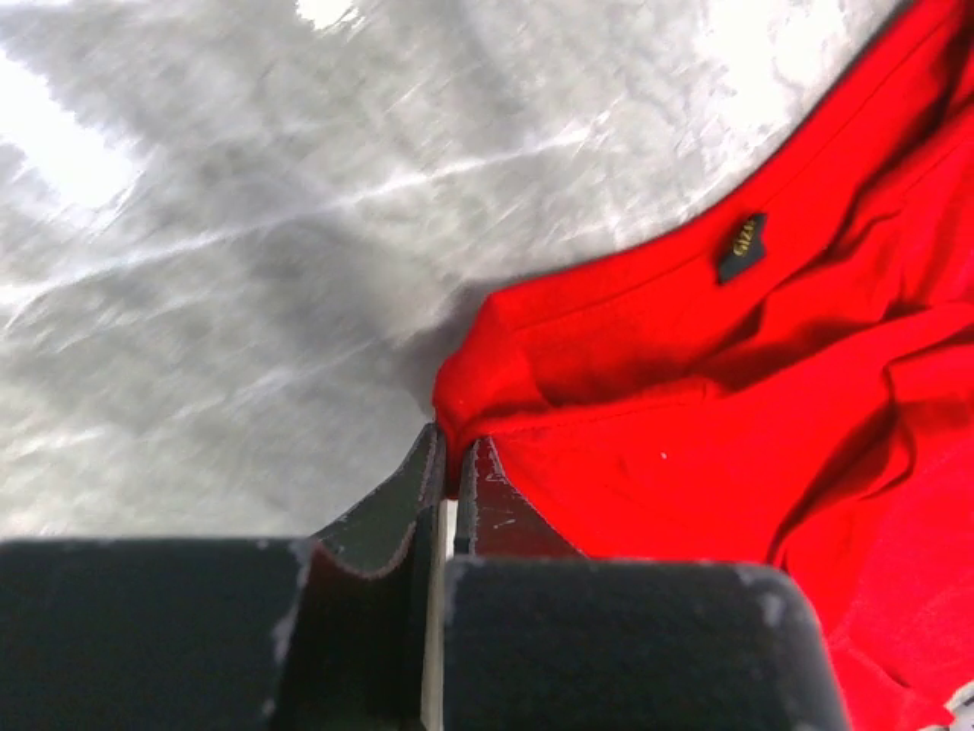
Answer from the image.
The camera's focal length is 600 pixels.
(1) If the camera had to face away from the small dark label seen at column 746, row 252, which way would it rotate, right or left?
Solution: left
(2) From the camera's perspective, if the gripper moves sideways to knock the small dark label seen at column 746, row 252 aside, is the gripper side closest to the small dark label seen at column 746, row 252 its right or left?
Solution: right
